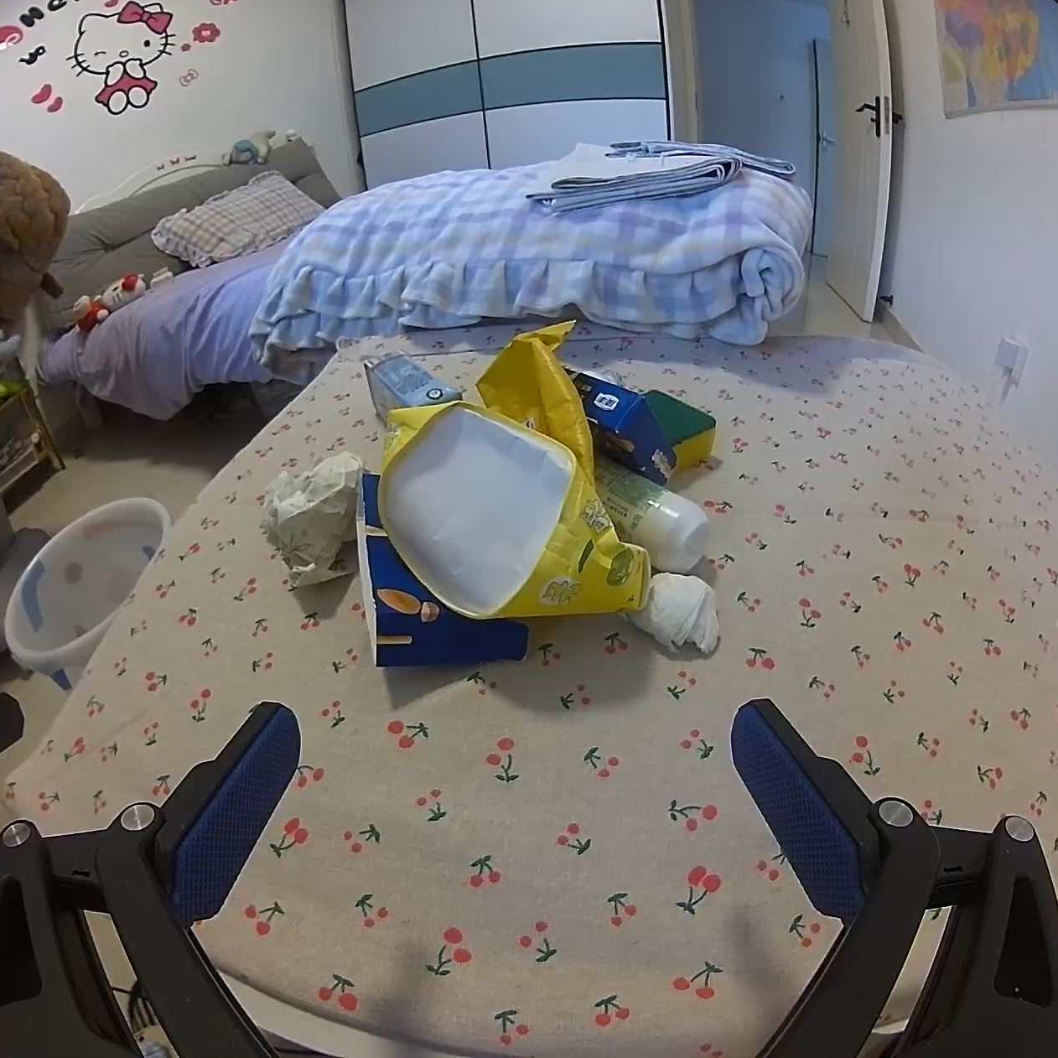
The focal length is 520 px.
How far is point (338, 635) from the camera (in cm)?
24.3
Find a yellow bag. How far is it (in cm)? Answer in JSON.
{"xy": [500, 514], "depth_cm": 19.9}
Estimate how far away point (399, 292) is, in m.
0.511
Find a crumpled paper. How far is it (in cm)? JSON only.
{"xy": [311, 514], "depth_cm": 25.1}
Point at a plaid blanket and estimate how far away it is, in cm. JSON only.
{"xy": [533, 254], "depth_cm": 44.2}
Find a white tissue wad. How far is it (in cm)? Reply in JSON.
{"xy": [680, 610], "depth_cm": 21.6}
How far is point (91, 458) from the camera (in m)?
1.211
